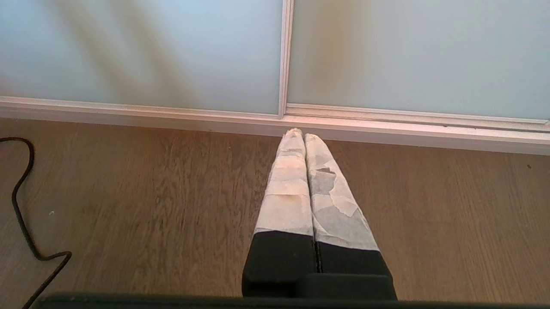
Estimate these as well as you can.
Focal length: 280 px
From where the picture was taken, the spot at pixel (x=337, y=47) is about 52.8 cm away.
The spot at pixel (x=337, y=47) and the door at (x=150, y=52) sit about 38.4 cm from each other.
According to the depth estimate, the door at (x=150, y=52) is 57.4 cm from the camera.
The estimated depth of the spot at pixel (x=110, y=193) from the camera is 72.1 cm.
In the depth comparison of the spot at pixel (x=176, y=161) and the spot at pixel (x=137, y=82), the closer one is the spot at pixel (x=137, y=82).
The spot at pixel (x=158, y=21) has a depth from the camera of 50.5 cm.
